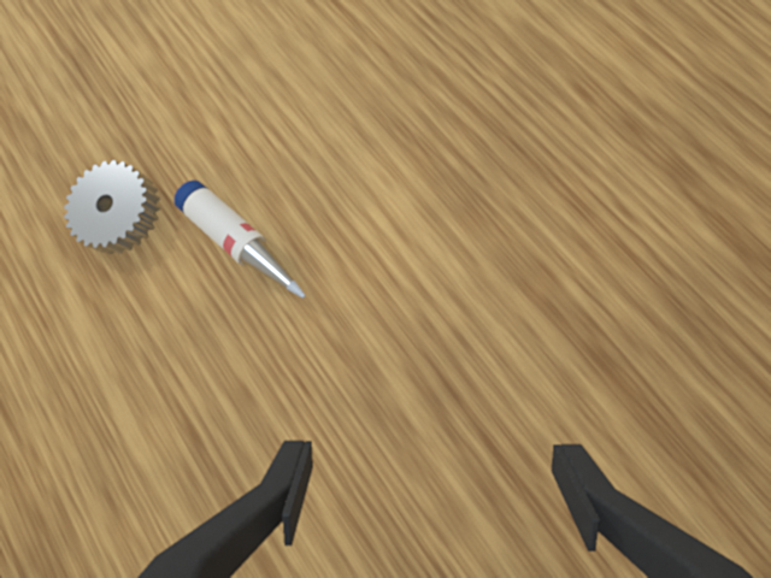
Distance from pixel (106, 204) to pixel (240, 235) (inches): 3.7
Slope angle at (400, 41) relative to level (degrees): 0
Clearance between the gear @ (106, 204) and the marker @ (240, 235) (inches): 0.7
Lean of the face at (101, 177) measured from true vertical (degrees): 90
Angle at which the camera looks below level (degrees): 74
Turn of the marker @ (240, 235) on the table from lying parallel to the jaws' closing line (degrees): 41
